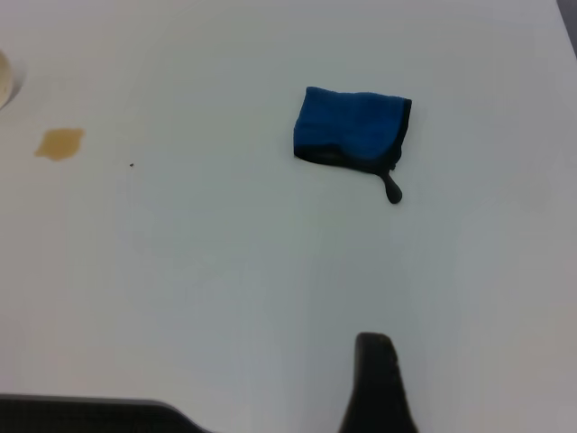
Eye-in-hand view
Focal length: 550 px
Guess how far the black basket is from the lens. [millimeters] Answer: not in view
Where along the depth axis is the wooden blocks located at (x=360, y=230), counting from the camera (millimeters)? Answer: not in the image
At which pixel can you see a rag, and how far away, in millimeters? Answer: (x=352, y=126), 599 mm
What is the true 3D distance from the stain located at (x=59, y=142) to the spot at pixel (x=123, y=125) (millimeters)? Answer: 70
